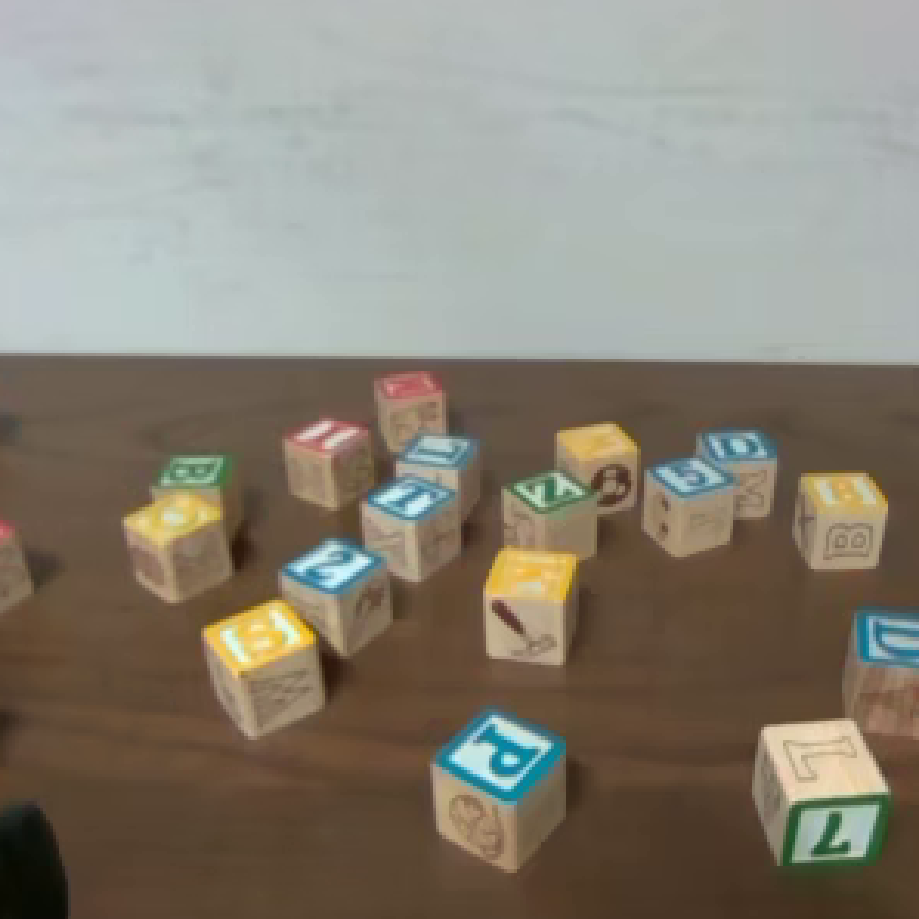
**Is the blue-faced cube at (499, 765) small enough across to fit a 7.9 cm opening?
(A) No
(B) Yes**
B

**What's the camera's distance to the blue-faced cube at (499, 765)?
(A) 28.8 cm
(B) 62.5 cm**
A

